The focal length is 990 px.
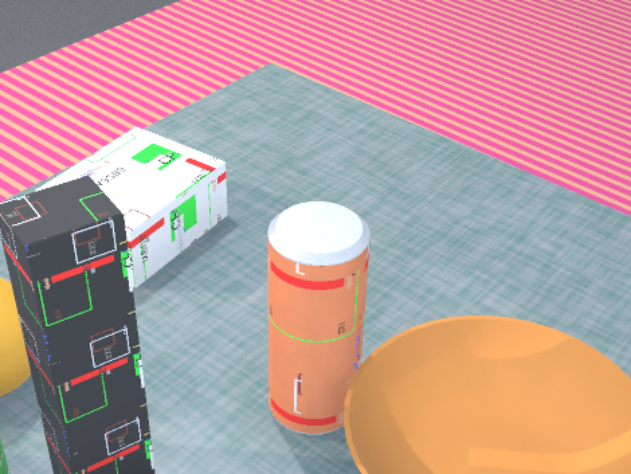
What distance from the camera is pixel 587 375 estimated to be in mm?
572

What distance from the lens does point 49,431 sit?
20.19 inches

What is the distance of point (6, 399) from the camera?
589 mm

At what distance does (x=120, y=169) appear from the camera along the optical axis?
27.55 inches

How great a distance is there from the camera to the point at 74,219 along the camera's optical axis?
0.428 m

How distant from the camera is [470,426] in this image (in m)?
0.574

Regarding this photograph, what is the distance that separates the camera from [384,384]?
567mm

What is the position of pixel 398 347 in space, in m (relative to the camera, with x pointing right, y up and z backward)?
(0.049, -0.065, -0.576)

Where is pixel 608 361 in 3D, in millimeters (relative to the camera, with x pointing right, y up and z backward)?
(170, -72, -564)

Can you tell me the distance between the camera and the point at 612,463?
536mm

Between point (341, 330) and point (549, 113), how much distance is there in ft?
1.448

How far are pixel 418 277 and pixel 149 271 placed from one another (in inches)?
7.31

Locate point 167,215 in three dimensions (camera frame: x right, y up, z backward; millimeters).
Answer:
(-100, 14, -674)

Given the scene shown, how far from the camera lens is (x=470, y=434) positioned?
1.867 ft
